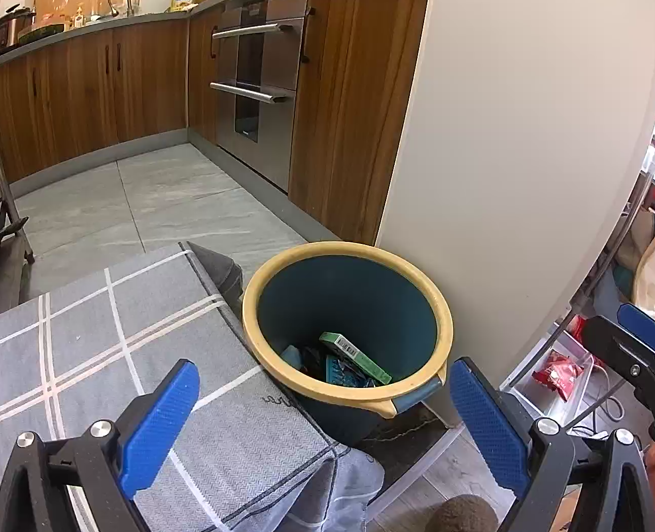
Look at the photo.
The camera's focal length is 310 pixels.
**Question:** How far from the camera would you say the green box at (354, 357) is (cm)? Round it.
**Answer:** Around 48 centimeters.

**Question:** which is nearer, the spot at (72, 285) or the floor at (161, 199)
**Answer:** The spot at (72, 285), by the look of it.

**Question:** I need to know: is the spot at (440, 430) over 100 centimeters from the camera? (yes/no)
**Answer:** no

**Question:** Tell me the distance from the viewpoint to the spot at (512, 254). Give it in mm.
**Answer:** Roughly 342 millimeters.

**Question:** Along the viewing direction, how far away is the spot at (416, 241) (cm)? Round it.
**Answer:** Roughly 46 centimeters from the viewpoint.

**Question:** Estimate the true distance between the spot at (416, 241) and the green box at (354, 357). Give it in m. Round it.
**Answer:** Approximately 0.20 meters.

